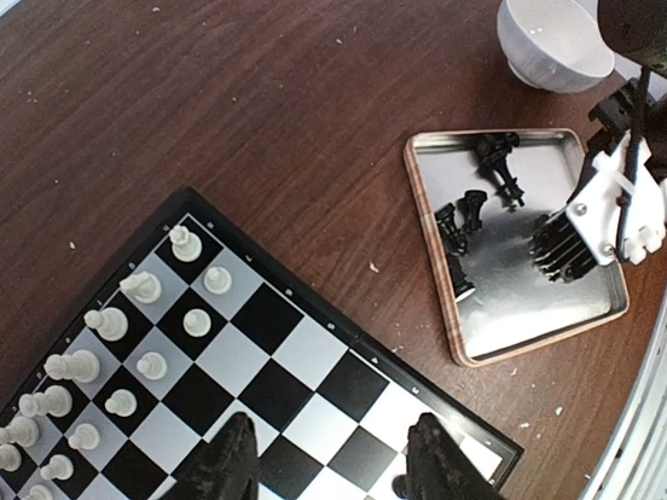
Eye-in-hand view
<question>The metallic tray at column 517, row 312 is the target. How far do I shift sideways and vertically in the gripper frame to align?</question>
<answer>To line the gripper up with the metallic tray at column 517, row 312 in its own frame, it should move 133 millimeters right and 83 millimeters down.</answer>
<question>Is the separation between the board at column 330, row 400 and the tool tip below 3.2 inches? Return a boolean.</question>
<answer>false</answer>
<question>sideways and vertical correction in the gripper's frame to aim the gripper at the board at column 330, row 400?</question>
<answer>To center the board at column 330, row 400 on the tool axis, the gripper moves 1 millimeter left and 96 millimeters down.</answer>
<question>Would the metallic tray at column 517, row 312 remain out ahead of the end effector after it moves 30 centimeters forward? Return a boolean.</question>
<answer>false</answer>
